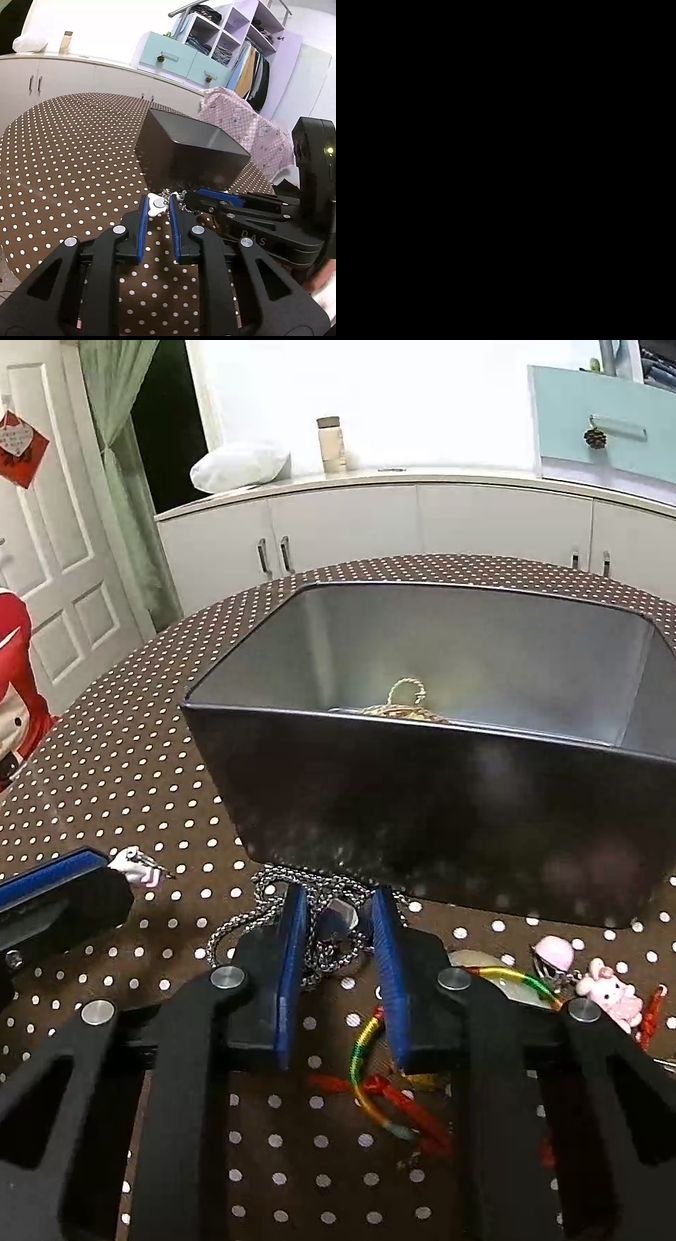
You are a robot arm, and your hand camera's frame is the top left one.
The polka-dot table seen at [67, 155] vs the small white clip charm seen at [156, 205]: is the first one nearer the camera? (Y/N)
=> N
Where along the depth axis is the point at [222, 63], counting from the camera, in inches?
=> 42.2 in
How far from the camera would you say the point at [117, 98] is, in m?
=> 0.405 m
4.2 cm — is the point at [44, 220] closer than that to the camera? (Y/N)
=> N
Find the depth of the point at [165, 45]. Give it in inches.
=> 32.8 in
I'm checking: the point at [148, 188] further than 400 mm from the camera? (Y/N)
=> N
